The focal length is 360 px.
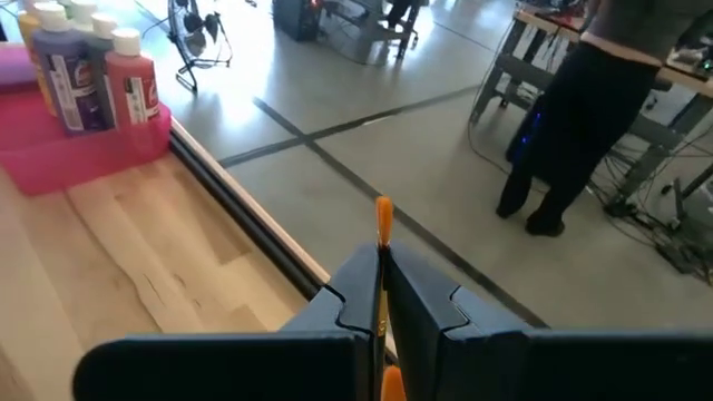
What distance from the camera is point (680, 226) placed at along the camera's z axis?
2.266 m

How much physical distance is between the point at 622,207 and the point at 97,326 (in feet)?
9.064

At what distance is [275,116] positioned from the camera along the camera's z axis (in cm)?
226.8

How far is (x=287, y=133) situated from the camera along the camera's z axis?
2157 millimetres

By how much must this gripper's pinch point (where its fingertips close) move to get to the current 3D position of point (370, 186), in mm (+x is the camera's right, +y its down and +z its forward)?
(75, -76, 1839)

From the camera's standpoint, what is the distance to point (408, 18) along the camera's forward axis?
11.012 ft

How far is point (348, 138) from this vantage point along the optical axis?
7.424 feet

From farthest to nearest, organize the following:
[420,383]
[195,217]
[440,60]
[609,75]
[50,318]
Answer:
[440,60] → [609,75] → [195,217] → [50,318] → [420,383]

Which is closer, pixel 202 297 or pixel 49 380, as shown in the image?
pixel 49 380

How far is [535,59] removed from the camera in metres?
2.608

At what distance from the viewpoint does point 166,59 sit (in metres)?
2.518

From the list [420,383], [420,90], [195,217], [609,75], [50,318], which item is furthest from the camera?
[420,90]

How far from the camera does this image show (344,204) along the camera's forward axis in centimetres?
179.2

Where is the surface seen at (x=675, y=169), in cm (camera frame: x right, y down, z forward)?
(245.3, -20.8, 273.5)

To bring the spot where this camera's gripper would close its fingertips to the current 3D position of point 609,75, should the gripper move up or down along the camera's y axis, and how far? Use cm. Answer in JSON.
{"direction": "up", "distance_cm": 48.7}

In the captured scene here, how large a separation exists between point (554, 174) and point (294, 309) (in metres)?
1.663

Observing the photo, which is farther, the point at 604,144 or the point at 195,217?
the point at 604,144

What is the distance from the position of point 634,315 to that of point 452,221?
919mm

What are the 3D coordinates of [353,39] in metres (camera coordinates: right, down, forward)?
(-0.007, -1.488, 3.413)

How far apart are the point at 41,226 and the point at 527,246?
193.4 centimetres

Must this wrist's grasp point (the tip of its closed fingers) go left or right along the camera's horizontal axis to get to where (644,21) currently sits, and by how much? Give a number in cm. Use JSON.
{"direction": "right", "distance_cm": 103.3}

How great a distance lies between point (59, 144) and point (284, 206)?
1.299m

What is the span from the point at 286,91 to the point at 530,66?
1.663m

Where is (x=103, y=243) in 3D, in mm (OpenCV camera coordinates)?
(-268, 49, 383)

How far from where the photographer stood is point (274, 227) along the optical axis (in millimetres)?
436

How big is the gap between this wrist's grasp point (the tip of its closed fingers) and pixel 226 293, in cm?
31.1

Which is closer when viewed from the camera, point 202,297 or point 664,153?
point 202,297
